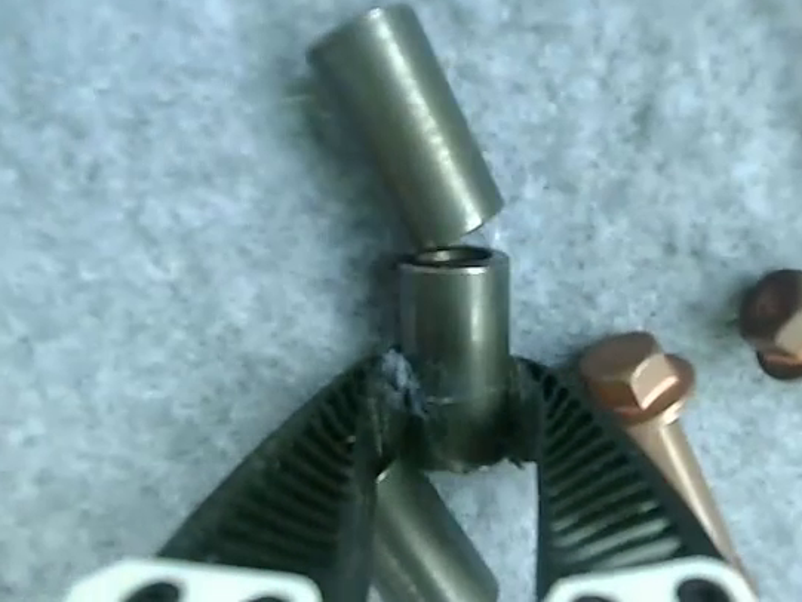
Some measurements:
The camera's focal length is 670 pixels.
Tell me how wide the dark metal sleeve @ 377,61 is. 0.014 m
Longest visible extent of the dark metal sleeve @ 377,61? 0.034 m
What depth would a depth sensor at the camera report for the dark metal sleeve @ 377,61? 0.093 m
